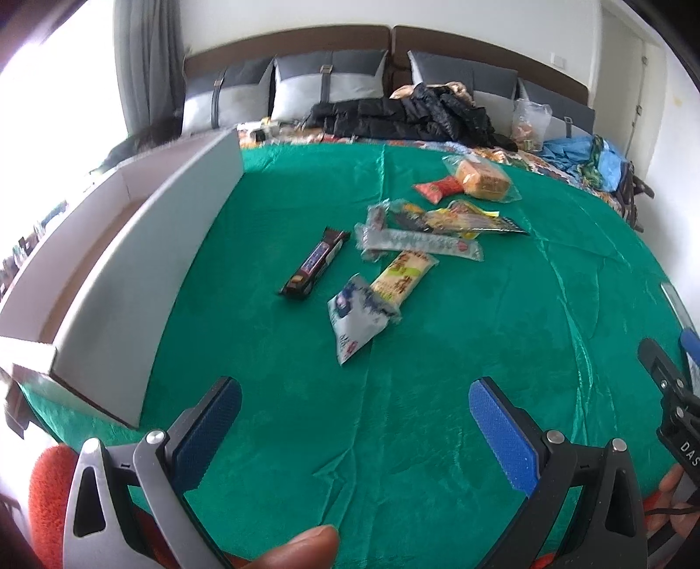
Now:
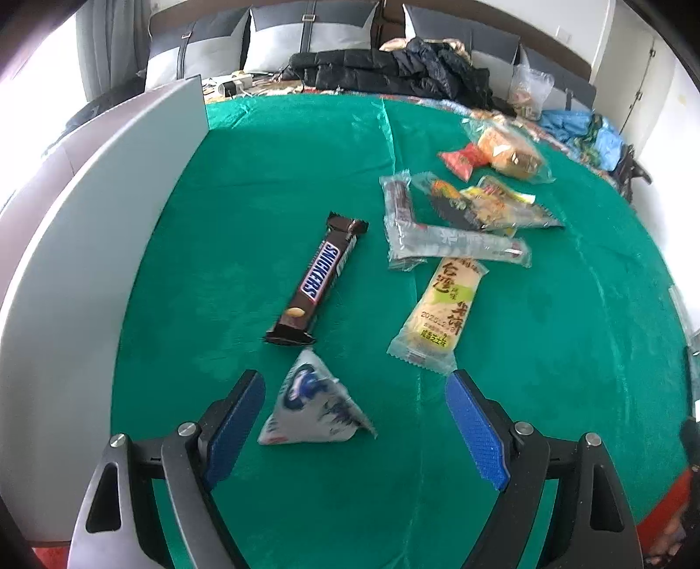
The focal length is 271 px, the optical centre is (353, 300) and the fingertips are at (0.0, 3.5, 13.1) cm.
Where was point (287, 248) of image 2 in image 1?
[297, 250]
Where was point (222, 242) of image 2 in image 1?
[253, 246]
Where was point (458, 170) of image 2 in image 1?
[429, 196]
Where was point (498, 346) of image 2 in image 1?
[441, 309]
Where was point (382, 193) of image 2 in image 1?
[366, 215]
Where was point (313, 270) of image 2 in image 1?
[310, 258]
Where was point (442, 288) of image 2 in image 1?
[395, 268]
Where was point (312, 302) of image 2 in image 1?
[307, 274]
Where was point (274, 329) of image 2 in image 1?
[282, 290]
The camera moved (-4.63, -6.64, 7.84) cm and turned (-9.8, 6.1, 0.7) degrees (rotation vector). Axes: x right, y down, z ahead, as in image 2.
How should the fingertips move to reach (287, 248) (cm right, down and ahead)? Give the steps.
Same point in image 1: (297, 250)
Lens distortion: small
Corrected for the turn = (297, 250) rotated by (9.8, -6.1, -0.7) degrees = (262, 199)
Disparity in y = 199 − 248 = -49 px
Pixels from centre = 199 − 300 = -101 px
Depth = (focal length × move down − pixels from centre × move ahead) / disparity = (271 × (-6.64) − (-101) × 7.84) / (-49) = (-1799.44 − (-791.84)) / (-49) = -1007.6 / (-49) = 20.6 cm
Right of the camera ≈ -5.2 cm
Down from the camera ≈ -4.1 cm
From the fingertips = (right, down, depth) − fingertips = (-5.2, -4.1, 20.6) − (0.0, 3.5, 13.1) = (-5.2, -7.6, 7.5) cm
Would the fingertips close on that exact spot? no
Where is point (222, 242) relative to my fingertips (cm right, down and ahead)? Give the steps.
Same point in image 1: (253, 246)
Lens distortion: large, but it mostly cancels out here
Corrected for the turn = (253, 246) rotated by (9.8, -6.1, -0.7) degrees = (211, 193)
Disparity in y = 193 − 242 = -49 px
Pixels from centre = 193 − 300 = -107 px
Depth = (focal length × move down − pixels from centre × move ahead) / disparity = (271 × (-6.64) − (-107) × 7.84) / (-49) = (-1799.44 − (-838.88)) / (-49) = -960.56 / (-49) = 19.6 cm
Right of the camera ≈ -10.6 cm
Down from the camera ≈ -4.6 cm
From the fingertips = (right, down, depth) − fingertips = (-10.6, -4.6, 19.6) − (0.0, 3.5, 13.1) = (-10.6, -8.1, 6.5) cm
Would the fingertips close on that exact spot? no
